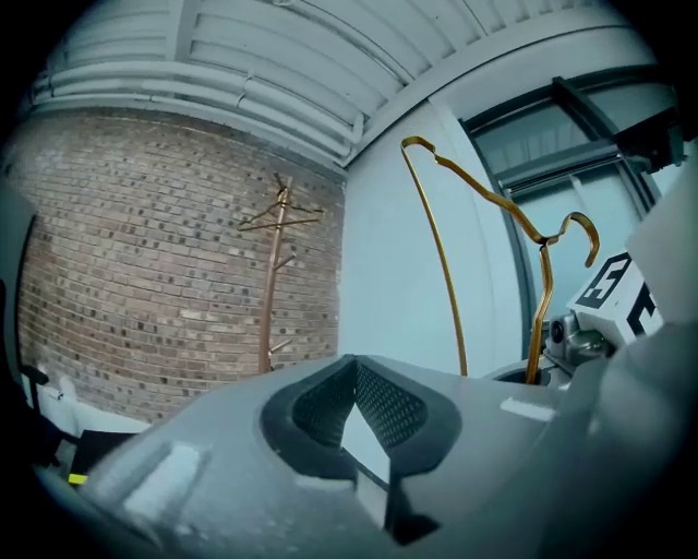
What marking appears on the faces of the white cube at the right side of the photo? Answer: The white cube bears black, blocky square marker patterns.
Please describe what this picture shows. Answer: The picture is a fisheye view from a gripper in a room with a brick wall, a wooden coat rack, a gold-coloured hanger and a dark-framed window.
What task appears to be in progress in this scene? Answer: Possibly handling a clothes hanger.
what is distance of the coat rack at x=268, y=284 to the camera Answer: 49.4 cm from the camera.
